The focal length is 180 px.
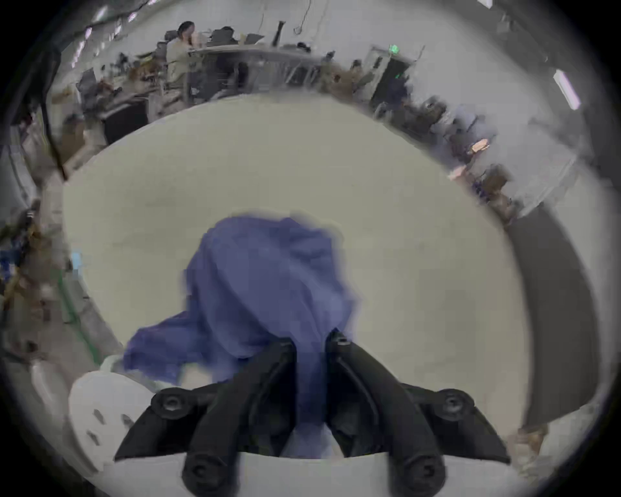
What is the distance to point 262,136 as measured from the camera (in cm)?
39.9

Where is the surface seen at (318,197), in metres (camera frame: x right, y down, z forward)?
(0.014, -0.096, 0.332)

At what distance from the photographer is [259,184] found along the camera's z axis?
1.001 feet

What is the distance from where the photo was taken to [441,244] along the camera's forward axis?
41.3cm

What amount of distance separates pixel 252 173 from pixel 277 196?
0.075 meters

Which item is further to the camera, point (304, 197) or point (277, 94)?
point (277, 94)

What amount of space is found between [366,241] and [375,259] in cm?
3.6

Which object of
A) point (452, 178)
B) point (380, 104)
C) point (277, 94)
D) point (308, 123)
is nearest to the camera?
point (308, 123)

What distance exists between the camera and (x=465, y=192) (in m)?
0.968

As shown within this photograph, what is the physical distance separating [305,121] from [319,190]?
0.390m

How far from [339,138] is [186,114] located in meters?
0.509

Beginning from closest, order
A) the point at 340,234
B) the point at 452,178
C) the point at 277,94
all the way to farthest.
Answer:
the point at 340,234 → the point at 277,94 → the point at 452,178

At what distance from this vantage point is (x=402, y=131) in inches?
135.18

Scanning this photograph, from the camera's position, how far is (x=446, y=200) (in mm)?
623

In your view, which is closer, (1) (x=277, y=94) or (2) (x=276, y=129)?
(2) (x=276, y=129)

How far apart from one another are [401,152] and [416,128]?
364.9cm

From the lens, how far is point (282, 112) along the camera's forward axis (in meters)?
0.544

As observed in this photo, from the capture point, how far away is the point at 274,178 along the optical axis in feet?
1.061

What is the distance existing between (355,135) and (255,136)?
41.6cm

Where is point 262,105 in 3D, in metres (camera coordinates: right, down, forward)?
(-0.182, -0.539, 0.542)

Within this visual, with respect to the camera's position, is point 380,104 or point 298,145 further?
point 380,104

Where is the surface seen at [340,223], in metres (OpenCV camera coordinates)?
(0.051, -0.045, 0.316)

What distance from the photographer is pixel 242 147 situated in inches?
13.81
